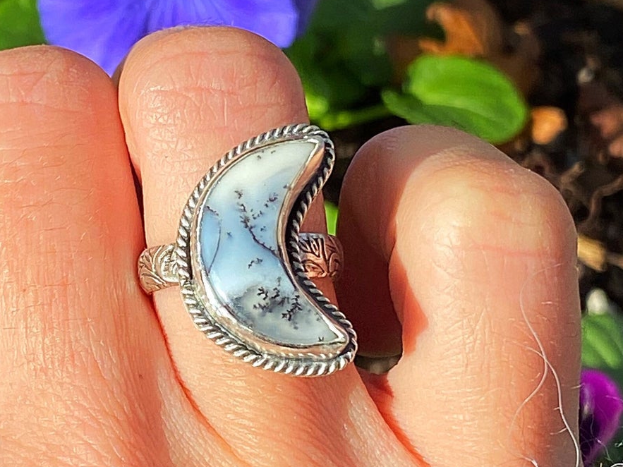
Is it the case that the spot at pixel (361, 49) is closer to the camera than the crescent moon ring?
no
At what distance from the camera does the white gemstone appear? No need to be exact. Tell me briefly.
I'd estimate 17 cm.
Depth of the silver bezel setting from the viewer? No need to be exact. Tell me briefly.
About 17 cm from the camera.
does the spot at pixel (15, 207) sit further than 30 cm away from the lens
no
